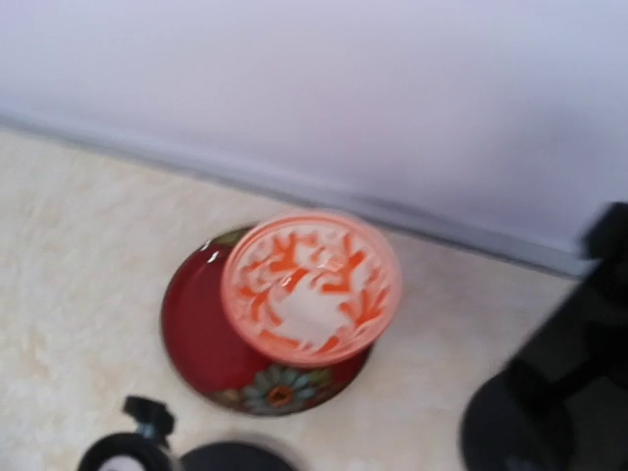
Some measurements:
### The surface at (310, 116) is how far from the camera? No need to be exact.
412 millimeters

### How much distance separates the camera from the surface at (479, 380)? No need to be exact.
348 millimeters

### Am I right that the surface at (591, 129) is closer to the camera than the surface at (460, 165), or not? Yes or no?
Yes

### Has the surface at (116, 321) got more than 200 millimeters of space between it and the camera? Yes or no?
Yes

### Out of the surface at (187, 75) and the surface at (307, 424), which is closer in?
The surface at (307, 424)

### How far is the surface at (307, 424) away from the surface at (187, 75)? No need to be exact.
304 millimeters

